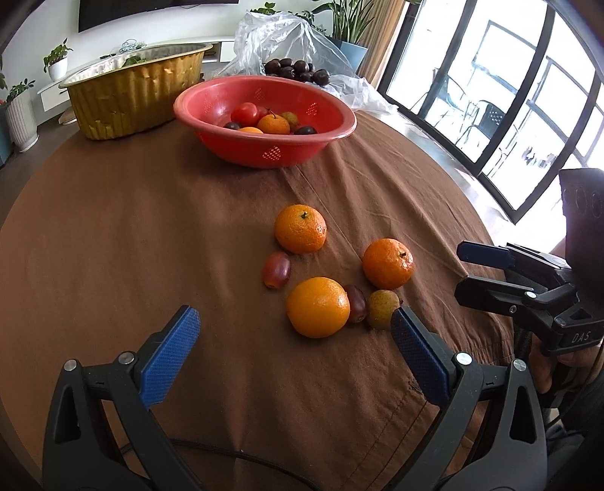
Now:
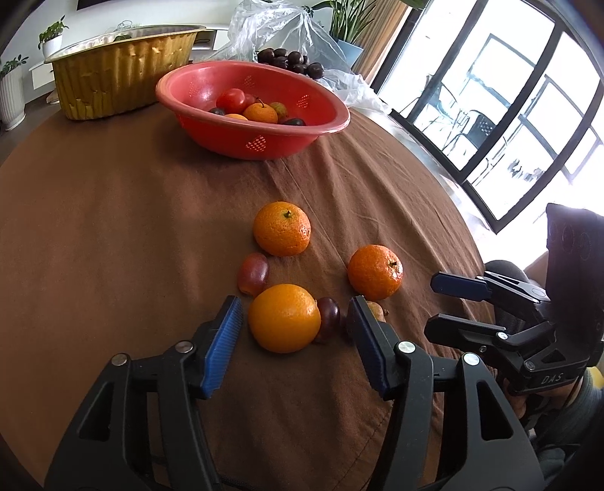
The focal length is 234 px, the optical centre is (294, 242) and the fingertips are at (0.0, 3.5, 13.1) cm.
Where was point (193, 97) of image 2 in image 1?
[209, 112]
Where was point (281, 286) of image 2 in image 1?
[316, 279]
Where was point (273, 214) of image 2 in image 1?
[291, 216]
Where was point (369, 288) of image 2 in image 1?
[382, 279]
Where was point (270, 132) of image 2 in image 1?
[284, 143]
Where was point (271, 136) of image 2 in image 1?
[285, 146]
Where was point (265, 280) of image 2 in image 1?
[288, 275]
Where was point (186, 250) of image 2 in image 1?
[215, 254]
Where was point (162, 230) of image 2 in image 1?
[191, 236]
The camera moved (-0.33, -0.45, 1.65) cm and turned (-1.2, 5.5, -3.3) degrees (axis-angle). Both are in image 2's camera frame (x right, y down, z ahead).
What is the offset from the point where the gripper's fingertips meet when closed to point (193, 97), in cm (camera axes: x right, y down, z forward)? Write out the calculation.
Match in image 1: (209, 112)
Lens distortion: too large to triangulate
Estimated depth ~ 21.2 cm
Right of the camera ~ -11.6 cm
Down from the camera ~ -16.6 cm
Offset = (right, down, depth) - fingertips = (-11.6, -16.6, 21.2) - (0.0, 3.5, 13.1) = (-11.6, -20.1, 8.1) cm
Is that point where the fingertips would close? no
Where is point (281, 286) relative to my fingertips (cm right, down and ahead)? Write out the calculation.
Match in image 1: (316, 279)
Lens distortion: too large to triangulate
Estimated depth ~ 11.9 cm
Right of the camera = (x - centre x) * depth / focal length = (281 - 294) * 11.9 / 234 = -0.7 cm
Down from the camera = (y - centre y) * depth / focal length = (286 - 242) * 11.9 / 234 = 2.2 cm
Offset = (right, down, depth) - fingertips = (-0.7, 2.2, 11.9) - (0.0, 3.5, 13.1) = (-0.7, -1.3, -1.2) cm
Is that point where the fingertips would close? maybe
